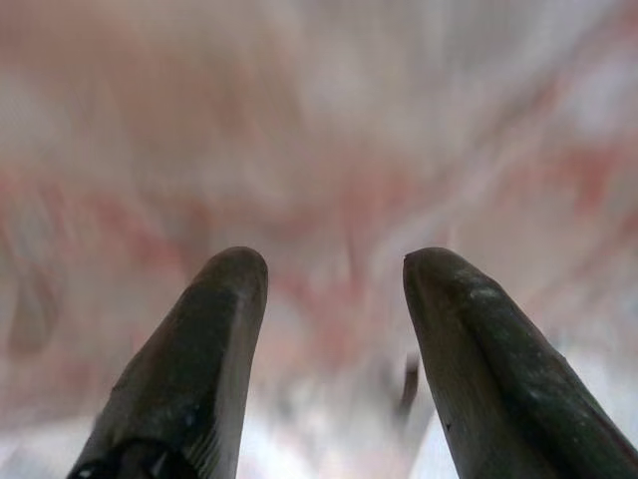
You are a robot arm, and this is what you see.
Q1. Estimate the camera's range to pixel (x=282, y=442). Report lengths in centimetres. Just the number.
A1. 69.3

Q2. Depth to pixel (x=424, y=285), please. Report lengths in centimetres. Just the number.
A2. 8.7

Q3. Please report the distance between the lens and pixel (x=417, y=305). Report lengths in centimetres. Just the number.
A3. 9.1

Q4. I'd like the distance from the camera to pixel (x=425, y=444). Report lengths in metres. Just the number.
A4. 0.722

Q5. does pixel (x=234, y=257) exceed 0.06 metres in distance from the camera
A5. yes

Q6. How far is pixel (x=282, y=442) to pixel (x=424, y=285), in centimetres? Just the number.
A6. 70.4

